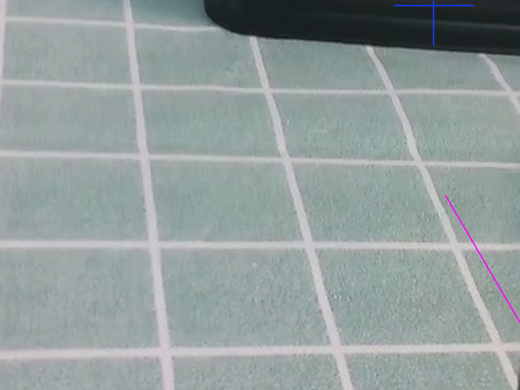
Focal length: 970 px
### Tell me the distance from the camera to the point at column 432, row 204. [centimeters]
33.6

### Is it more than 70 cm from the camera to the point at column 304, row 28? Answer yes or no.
No

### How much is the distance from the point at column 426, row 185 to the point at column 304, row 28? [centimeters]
9.8

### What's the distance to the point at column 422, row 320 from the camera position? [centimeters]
29.5

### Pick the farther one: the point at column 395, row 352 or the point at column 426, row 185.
point at column 426, row 185

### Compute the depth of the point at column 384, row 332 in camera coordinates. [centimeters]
28.9

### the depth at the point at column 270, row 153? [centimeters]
34.7

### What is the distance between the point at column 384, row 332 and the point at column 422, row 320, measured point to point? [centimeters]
1.4

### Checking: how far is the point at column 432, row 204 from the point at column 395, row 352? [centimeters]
7.0

